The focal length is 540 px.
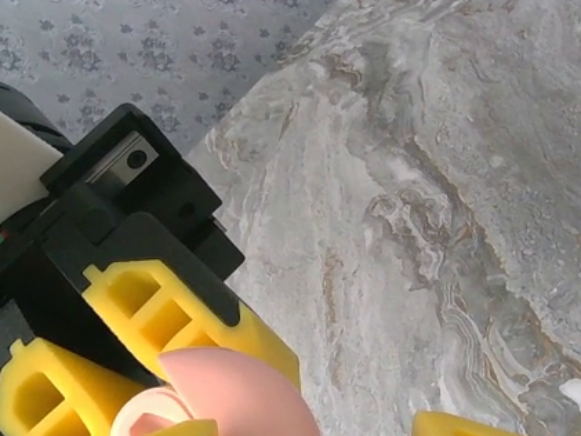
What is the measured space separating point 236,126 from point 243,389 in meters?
0.588

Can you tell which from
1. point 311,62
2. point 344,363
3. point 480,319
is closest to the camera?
point 480,319

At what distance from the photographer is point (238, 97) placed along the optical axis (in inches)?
29.70

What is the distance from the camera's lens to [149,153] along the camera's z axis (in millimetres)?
159

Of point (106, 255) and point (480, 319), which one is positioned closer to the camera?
point (106, 255)

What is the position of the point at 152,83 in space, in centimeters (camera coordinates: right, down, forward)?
(-17.6, -17.1, 70.0)

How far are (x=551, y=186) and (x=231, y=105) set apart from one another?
19.44 inches

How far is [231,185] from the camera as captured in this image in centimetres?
60.8

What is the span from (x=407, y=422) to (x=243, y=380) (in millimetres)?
277

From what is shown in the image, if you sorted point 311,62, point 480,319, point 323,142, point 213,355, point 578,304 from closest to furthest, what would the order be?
point 213,355 < point 578,304 < point 480,319 < point 323,142 < point 311,62

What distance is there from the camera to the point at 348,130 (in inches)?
20.78

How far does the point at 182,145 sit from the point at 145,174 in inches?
24.40

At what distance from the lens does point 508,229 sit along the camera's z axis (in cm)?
36.6

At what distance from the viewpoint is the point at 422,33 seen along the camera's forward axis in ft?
1.737

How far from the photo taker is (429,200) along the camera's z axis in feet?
1.383

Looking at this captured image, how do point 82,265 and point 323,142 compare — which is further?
point 323,142

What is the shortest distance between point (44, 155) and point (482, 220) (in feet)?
1.020

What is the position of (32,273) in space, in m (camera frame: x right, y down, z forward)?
(-0.068, 0.015, 0.143)

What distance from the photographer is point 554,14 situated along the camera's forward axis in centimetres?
43.6

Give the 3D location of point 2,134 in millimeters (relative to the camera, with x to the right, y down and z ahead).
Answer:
(-71, -20, 135)

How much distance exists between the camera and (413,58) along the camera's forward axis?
51.9 cm

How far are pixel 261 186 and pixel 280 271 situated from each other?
117 mm
